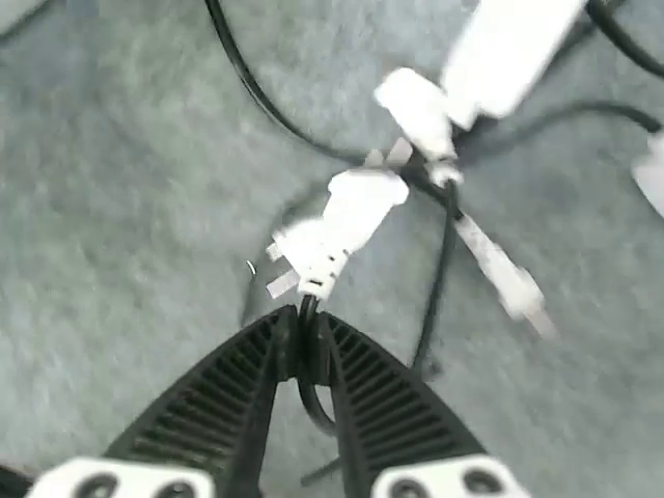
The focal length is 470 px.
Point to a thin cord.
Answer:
(308, 309)

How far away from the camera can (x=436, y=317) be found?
0.194m

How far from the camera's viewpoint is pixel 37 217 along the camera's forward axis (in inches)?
6.57

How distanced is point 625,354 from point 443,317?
0.080 metres

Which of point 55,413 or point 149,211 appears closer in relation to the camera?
point 149,211

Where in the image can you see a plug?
(332,233)

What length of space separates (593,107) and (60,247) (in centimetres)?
20.2

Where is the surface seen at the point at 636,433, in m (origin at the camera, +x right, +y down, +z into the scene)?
(0.132, 0.082, 0.210)

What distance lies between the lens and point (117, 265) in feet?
0.569

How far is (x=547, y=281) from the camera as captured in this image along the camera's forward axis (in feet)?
0.626

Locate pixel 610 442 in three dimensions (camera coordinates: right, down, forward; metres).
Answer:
(0.120, 0.087, 0.211)

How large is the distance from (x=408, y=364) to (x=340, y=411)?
0.109 meters

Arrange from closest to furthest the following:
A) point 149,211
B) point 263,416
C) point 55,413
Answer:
point 263,416 < point 149,211 < point 55,413

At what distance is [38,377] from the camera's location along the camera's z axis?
190 mm

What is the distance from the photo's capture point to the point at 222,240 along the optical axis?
0.177 meters

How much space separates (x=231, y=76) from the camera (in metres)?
0.161

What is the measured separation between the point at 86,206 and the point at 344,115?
0.321ft

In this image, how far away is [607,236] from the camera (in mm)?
186

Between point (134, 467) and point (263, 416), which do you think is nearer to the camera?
point (134, 467)
